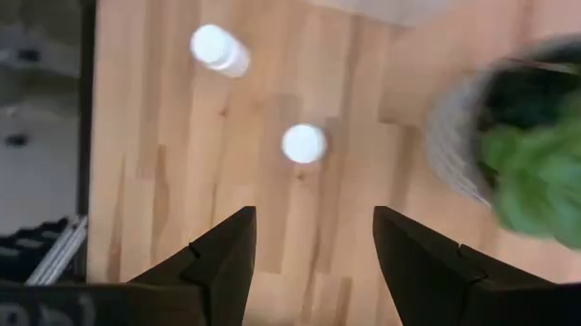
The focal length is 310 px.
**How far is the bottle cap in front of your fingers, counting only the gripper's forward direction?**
I'd say 18.5 cm.

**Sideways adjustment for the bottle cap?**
Around 0.3 cm left.

